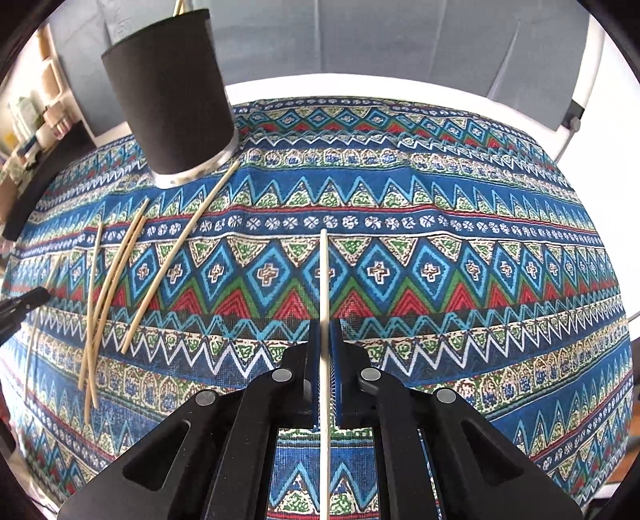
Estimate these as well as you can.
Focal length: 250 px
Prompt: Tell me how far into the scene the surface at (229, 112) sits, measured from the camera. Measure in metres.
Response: ~0.207 metres

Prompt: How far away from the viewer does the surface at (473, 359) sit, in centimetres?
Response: ~12.4 centimetres

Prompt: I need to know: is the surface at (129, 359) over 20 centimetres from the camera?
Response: nope

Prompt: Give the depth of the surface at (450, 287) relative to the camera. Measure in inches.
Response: ~5.9 inches

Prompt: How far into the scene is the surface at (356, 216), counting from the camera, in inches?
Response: ~7.1 inches

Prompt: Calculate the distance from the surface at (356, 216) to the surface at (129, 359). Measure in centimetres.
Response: ~20.1 centimetres

